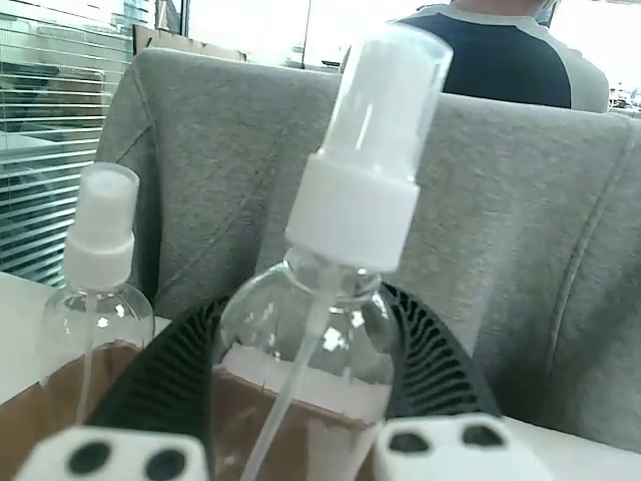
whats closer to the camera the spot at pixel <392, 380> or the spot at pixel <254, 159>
The spot at pixel <392, 380>.

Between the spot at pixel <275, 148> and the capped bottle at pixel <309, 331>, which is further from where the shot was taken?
The spot at pixel <275, 148>.

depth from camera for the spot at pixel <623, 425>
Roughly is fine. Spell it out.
Thirty-three centimetres.

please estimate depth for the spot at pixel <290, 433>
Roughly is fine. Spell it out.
Ten centimetres.

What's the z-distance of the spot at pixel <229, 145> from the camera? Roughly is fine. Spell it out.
Thirty-seven centimetres.

